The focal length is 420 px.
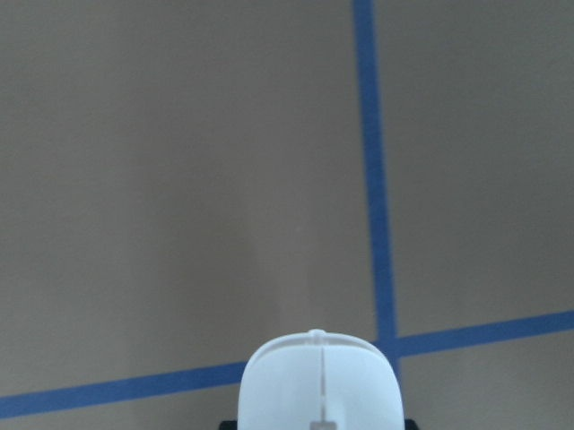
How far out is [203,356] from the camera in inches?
8.03

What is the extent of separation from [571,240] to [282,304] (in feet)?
0.517

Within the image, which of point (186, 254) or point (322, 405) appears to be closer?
point (322, 405)

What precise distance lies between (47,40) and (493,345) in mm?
265

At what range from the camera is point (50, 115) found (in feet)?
0.629

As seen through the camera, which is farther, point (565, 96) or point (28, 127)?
point (565, 96)

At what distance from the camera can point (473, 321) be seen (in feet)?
0.711

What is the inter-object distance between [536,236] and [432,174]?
0.066 meters

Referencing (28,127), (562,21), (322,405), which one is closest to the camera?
(322,405)

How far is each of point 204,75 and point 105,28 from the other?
49 millimetres

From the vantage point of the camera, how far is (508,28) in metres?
0.211

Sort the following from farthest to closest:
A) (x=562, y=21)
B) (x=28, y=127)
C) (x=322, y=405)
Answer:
1. (x=562, y=21)
2. (x=28, y=127)
3. (x=322, y=405)

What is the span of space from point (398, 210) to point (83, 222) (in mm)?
153

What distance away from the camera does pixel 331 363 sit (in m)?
0.139

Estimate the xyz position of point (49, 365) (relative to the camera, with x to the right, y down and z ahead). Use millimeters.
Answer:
(-113, 71, 197)

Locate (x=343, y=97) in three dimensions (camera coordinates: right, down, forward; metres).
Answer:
(0.028, -0.059, 0.205)

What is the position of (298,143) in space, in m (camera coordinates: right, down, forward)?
(0.005, -0.036, 0.204)

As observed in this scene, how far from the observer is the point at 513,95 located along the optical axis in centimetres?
21.3

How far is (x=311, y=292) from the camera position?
0.208m

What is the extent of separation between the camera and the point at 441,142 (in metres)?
0.211

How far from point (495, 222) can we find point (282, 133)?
0.392ft

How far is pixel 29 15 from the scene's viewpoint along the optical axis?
0.188 m

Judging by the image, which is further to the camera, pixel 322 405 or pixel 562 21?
pixel 562 21
